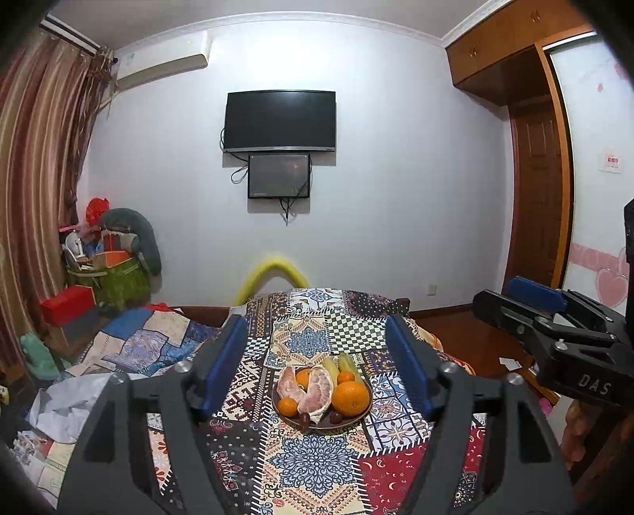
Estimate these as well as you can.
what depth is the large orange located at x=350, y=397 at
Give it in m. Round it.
Maybe 0.36 m.
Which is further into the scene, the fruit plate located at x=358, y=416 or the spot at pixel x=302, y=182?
That would be the spot at pixel x=302, y=182.
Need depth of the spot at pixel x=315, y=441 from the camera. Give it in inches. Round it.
Depth: 12 in.
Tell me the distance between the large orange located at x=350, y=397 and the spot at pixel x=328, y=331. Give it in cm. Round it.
Roughly 34 cm.
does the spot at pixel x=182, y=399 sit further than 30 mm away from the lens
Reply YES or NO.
YES
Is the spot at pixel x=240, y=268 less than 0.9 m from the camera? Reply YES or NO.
NO
